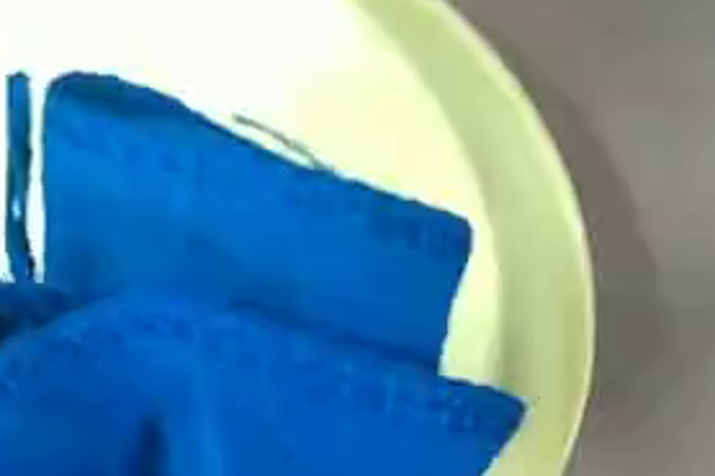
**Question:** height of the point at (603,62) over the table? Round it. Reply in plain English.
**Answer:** It's 0 inches up.

